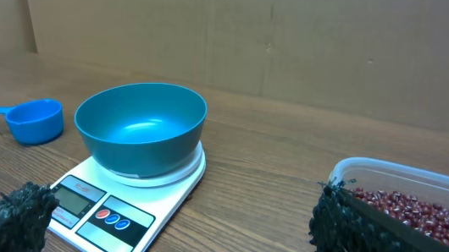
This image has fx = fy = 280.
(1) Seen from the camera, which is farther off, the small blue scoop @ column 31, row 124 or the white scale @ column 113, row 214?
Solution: small blue scoop
